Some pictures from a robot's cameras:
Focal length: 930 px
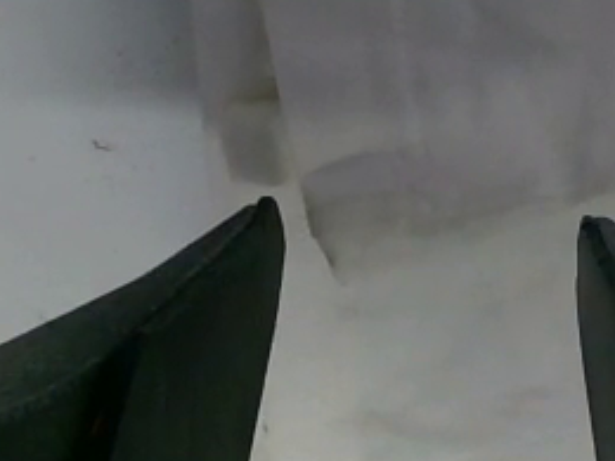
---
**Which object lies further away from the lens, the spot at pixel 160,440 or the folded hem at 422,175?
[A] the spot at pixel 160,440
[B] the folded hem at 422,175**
[B]

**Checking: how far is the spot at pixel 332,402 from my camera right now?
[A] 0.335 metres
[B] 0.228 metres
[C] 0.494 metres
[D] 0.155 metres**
[B]

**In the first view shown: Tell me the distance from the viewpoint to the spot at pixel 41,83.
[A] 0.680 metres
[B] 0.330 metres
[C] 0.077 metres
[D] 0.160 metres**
[D]

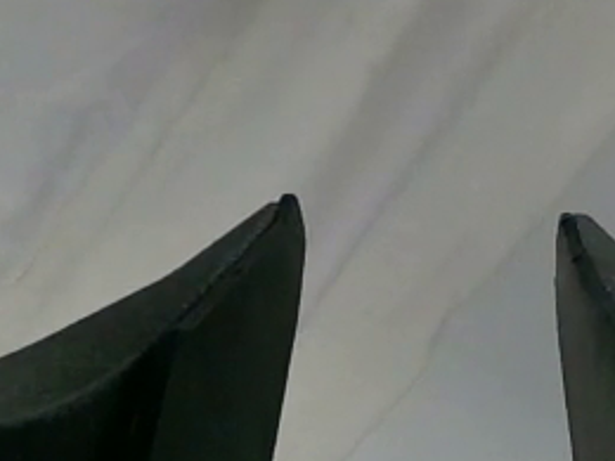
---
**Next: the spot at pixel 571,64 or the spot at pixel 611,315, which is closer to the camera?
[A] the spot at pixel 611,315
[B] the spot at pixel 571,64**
[A]

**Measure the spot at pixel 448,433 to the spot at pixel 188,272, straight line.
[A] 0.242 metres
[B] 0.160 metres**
[A]

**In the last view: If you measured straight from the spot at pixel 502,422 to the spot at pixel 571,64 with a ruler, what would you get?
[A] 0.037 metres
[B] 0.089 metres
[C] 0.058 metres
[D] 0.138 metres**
[D]

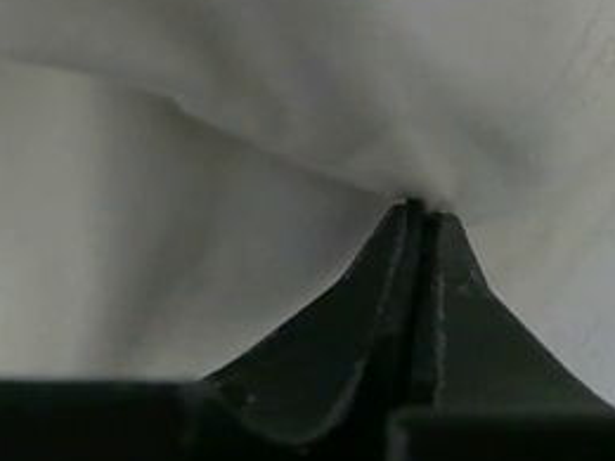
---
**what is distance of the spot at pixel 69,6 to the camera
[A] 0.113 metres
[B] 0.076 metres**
[A]

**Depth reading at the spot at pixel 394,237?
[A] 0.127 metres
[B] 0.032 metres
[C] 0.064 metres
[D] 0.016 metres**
[A]

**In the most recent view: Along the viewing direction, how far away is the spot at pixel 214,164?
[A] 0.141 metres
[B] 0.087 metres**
[A]

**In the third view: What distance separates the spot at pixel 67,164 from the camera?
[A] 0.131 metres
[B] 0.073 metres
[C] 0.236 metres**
[A]

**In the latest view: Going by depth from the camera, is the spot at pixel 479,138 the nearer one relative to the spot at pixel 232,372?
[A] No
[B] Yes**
[A]

